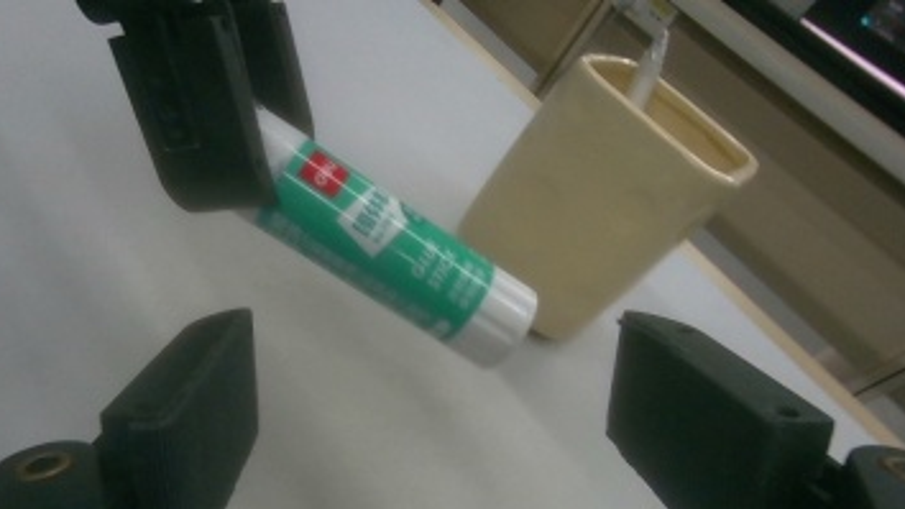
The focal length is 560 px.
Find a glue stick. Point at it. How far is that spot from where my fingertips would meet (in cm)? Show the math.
Where the fingertips would meet: pixel (426, 349), depth ≈ 11.2 cm
Glue stick: pixel (336, 218), depth ≈ 12.7 cm
Forward = object depth - fingertip depth = 12.7 - 11.2 = 1.5 cm
Right of the fingertips ≈ -1.9 cm
Down from the fingertips ≈ -2.9 cm
Distance = √(forward² + right² + down²) = √(1.5² + (-1.9)² + (-2.9)²) = 3.8 cm
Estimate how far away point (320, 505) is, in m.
0.176
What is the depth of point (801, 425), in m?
0.067
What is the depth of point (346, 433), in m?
0.197
